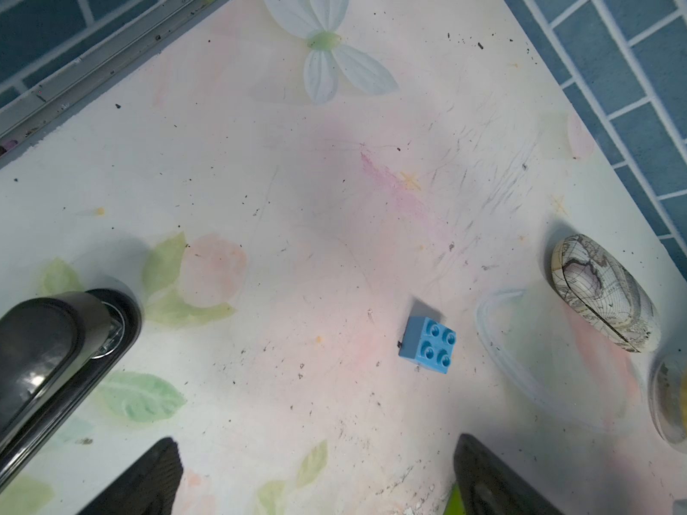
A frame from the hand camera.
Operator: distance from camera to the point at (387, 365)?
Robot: In camera coordinates, the point at (387, 365) has a depth of 22.6cm.
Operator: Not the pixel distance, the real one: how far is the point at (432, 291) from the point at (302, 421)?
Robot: From the point at (432, 291) to the point at (302, 421) it is 14.5cm.
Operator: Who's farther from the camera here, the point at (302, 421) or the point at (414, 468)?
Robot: Out of the point at (302, 421) and the point at (414, 468), the one further from the camera is the point at (414, 468).
